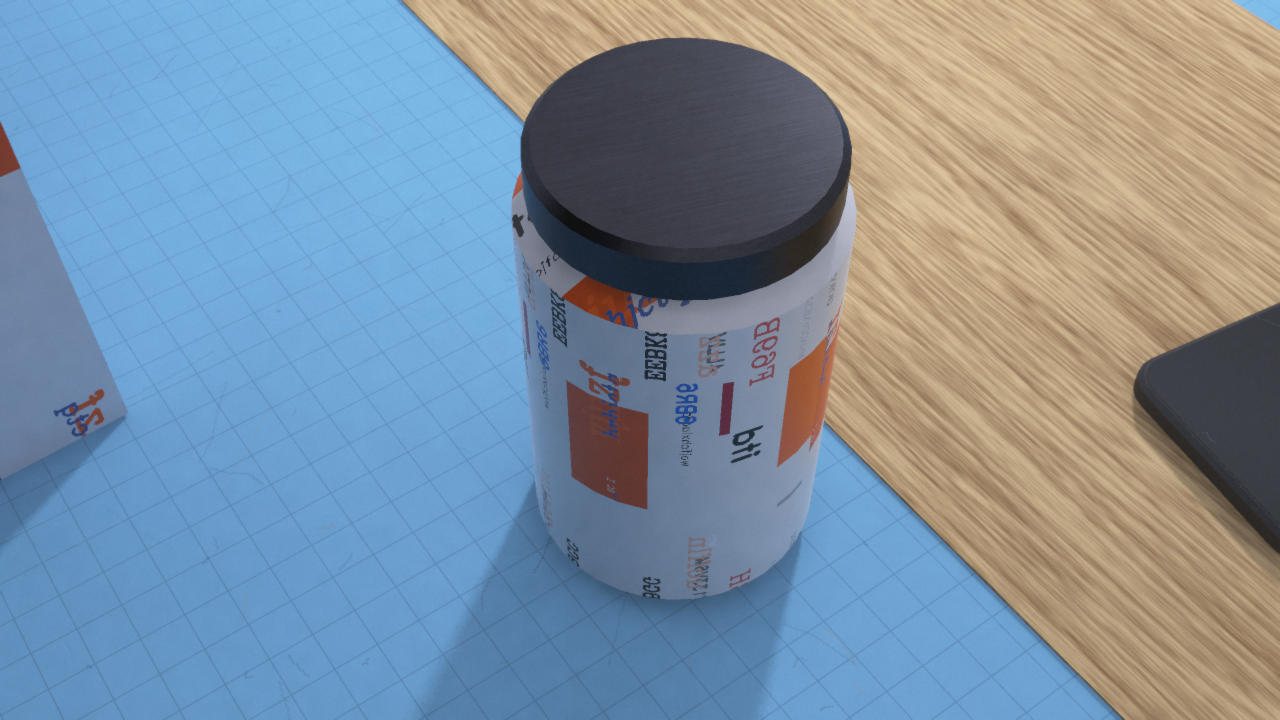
- Compared with point (824, 291), is point (851, 277) closer to the camera?
a. Yes
b. No
- b. No
- Q: distance between point (267, 152) and the jar located at (680, 308)?
a. 14.0 inches
b. 6.9 inches
c. 20.0 inches
d. 9.8 inches
- d. 9.8 inches
- how far apart point (824, 291) and point (714, 453)
a. 3.3 inches
b. 0.6 inches
c. 1.0 inches
d. 1.9 inches
- d. 1.9 inches
- Is point (564, 150) more in the foreground than point (251, 120)?
a. No
b. Yes
- b. Yes
- Need the farther of point (267, 152) and the jar located at (680, 308) from the camera.
a. point (267, 152)
b. the jar located at (680, 308)
- a. point (267, 152)
